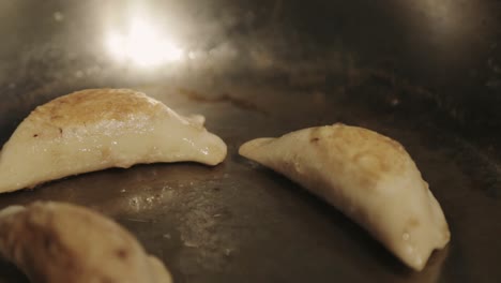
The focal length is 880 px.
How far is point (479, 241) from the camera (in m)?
0.317
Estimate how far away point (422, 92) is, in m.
0.389
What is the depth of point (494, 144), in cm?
36.1
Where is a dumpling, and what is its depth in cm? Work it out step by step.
Location: (361, 183)
Edges: (258, 138), (449, 237)
Apparent size = √((449 - 258)² + (237 - 138)²) = 215 px
Actual size ≈ 7.8 cm
Depth = focal length × actual size / apparent size = 880 × 7.8 / 215 = 31.9 cm
